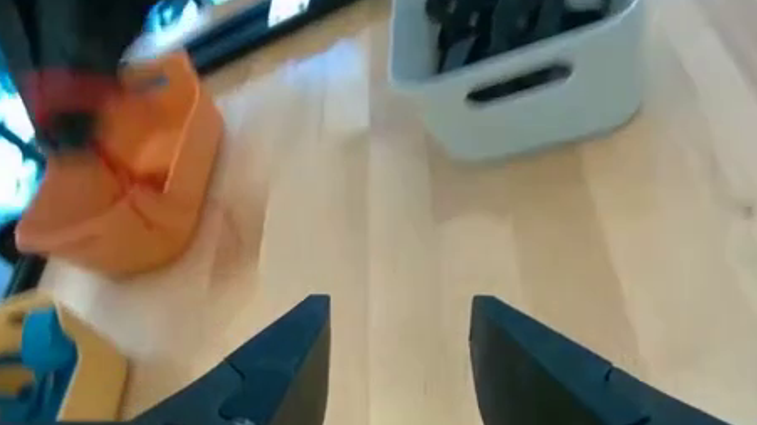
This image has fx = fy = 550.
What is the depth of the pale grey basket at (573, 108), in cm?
31.8
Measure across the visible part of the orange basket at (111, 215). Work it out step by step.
Physical span ≈ 21.1 cm
Opposite edges: (87, 266), (188, 59)
Span in the image = √((188 − 87)² + (266 − 59)²) = 230 px
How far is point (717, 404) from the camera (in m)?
0.225
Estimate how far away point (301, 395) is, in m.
0.080
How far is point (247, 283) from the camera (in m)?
0.404
